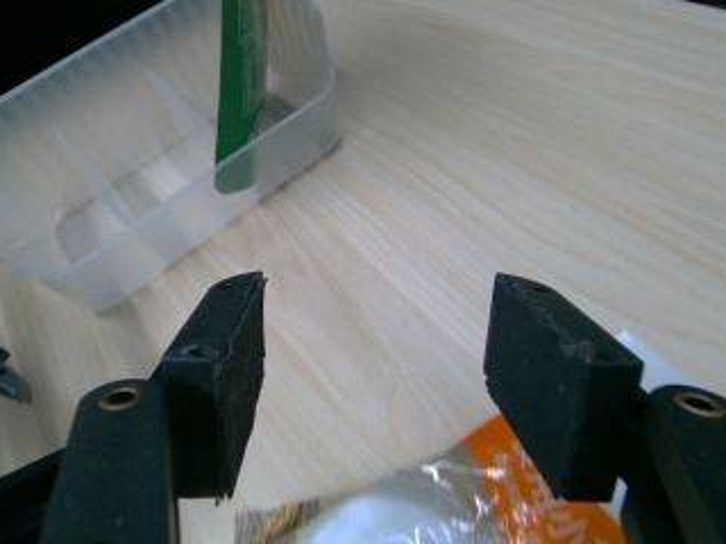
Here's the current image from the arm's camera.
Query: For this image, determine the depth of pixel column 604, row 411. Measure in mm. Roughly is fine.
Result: 72 mm
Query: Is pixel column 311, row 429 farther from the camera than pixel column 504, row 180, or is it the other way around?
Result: Pixel column 504, row 180
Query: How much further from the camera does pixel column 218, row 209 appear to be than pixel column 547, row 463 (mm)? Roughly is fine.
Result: 230 mm
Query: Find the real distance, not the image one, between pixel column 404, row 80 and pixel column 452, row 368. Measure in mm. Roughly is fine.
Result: 246 mm
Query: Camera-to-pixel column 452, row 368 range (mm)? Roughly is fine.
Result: 243 mm
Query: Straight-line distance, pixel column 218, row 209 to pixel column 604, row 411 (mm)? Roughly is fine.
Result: 277 mm
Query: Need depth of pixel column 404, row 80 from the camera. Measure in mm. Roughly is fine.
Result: 389 mm
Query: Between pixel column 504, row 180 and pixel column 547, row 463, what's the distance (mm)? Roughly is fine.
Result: 249 mm
